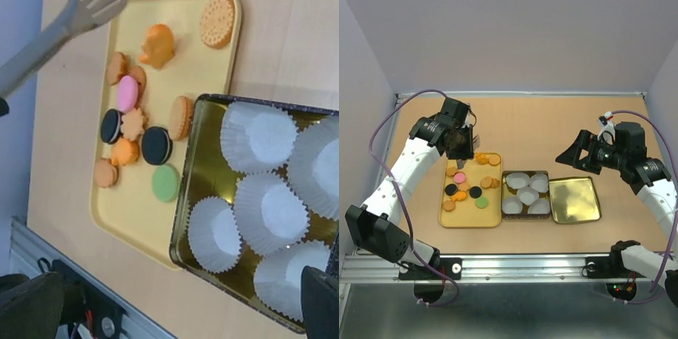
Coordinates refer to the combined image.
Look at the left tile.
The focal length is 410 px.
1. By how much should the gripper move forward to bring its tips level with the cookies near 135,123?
around 13in
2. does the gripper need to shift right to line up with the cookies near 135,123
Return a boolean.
false
